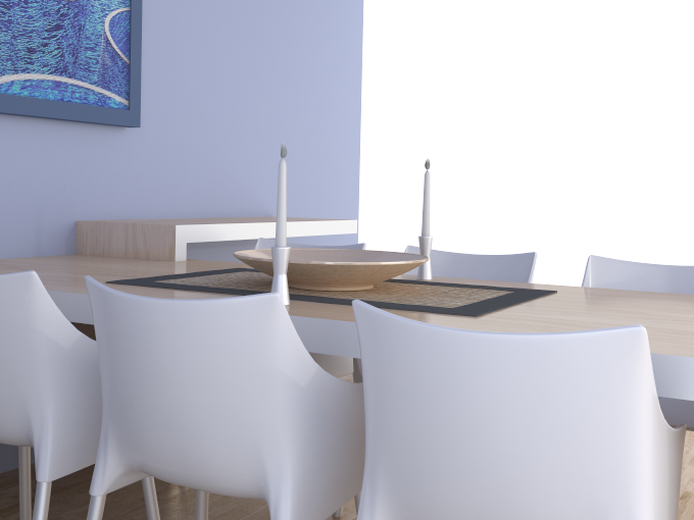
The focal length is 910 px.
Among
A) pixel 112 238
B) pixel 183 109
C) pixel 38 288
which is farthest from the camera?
pixel 183 109

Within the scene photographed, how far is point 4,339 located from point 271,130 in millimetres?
2655

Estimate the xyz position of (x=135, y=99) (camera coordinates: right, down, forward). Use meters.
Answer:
(-0.80, -0.61, 3.36)

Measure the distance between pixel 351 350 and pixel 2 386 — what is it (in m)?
0.73

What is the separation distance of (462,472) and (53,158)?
2249 mm

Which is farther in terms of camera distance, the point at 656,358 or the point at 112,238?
the point at 112,238

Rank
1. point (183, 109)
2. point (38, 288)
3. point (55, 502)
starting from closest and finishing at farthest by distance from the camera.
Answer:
point (38, 288), point (55, 502), point (183, 109)

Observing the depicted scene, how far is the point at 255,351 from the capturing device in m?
1.51

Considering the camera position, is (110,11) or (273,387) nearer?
(273,387)

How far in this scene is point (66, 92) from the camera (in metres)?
3.06

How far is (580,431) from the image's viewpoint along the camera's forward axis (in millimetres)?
1252

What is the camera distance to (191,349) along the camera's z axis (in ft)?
5.02

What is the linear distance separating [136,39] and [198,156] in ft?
2.11

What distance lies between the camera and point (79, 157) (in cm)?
322

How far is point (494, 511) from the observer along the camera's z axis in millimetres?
1325

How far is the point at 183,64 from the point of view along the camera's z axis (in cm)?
370

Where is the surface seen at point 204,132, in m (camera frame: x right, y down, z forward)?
(-0.61, -0.55, 3.85)

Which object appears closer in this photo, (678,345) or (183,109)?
(678,345)

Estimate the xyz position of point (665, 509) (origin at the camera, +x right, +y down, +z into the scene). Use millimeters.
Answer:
(467, 365, 1365)

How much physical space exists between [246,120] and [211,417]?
2.74m

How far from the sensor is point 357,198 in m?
5.12

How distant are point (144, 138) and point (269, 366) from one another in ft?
7.26

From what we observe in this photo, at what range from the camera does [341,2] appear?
4.83 meters
